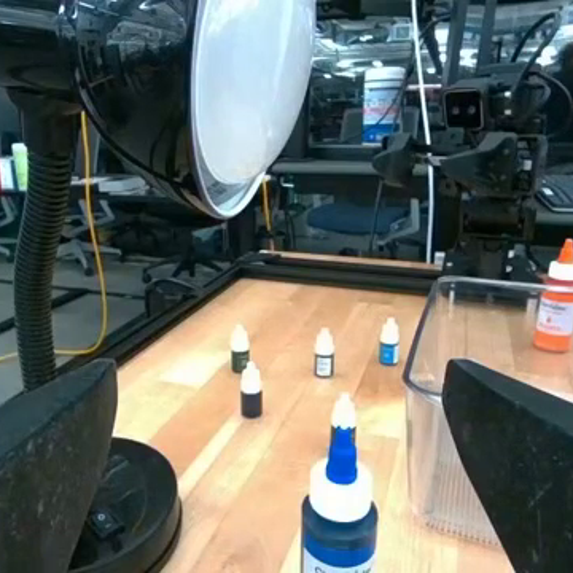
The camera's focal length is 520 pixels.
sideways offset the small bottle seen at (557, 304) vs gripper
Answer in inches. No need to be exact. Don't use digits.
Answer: ten inches to the right
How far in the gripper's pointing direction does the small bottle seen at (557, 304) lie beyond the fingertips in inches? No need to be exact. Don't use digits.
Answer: thirteen inches
